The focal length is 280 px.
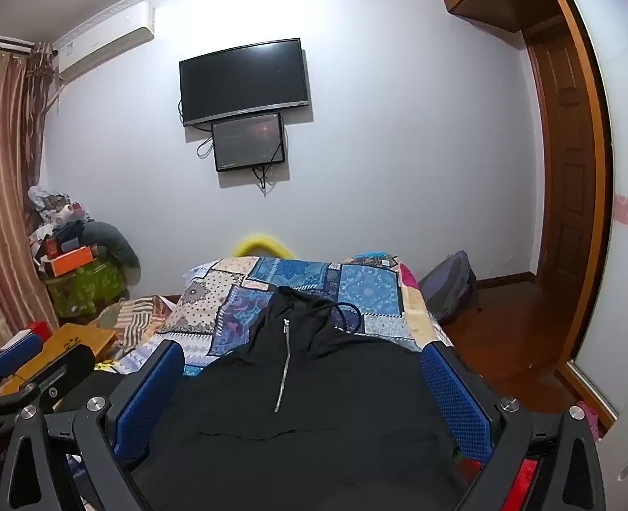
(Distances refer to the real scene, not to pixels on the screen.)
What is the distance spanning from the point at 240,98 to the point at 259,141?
0.941 feet

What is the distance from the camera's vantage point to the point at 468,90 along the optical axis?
1419mm

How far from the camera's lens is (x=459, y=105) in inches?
57.08

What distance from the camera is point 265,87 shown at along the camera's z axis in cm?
133.2

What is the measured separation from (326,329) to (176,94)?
5.369ft

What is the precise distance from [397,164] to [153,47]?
1769mm

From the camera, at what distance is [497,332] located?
1333mm

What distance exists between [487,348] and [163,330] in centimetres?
149.2

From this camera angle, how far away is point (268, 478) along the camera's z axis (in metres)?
0.256

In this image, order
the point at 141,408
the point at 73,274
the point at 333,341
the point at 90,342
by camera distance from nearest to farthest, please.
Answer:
1. the point at 141,408
2. the point at 333,341
3. the point at 90,342
4. the point at 73,274

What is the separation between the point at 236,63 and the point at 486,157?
1672mm

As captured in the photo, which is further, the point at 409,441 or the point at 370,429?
the point at 370,429

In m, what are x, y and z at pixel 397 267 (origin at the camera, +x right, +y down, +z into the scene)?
(0.295, 0.040, 0.961)

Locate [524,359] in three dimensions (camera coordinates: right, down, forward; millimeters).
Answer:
(1103, 519, 1074)

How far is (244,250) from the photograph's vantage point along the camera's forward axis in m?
1.650

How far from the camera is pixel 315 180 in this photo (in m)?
1.574

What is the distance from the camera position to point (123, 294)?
5.327ft

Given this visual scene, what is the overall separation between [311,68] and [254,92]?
36.4 cm

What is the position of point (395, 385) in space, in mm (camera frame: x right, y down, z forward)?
(129, 199, 388)

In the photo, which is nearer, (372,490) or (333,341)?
(372,490)

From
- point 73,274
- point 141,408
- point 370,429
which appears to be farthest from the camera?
point 73,274

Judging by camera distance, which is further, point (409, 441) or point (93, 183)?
point (93, 183)

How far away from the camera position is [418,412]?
322 mm
